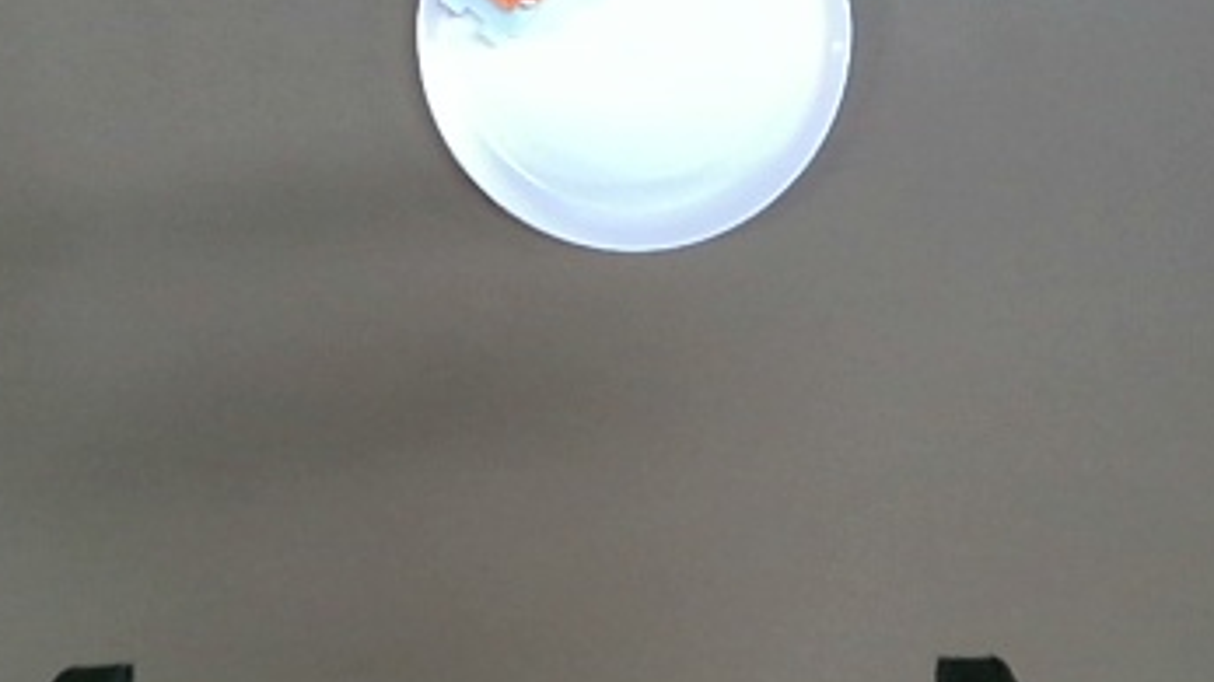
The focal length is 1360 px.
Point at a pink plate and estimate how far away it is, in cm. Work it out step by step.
Pixel: (708, 64)
Opposite edges: (418, 34), (851, 34)
Apparent size = 851 - 418 = 433 px
Physical size ~ 18.5 cm
Depth = focal length * physical size / apparent size = 1360 * 18.5 / 433 = 58.1 cm
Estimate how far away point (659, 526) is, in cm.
62.4
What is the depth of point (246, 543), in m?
0.626
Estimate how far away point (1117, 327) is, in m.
0.611
